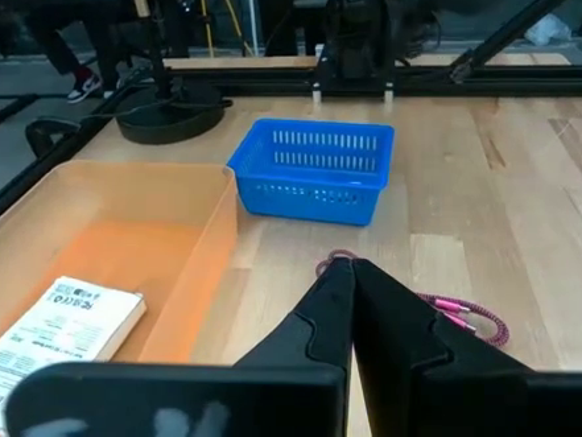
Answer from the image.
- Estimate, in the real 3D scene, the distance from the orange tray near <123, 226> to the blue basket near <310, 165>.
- 21.4cm.
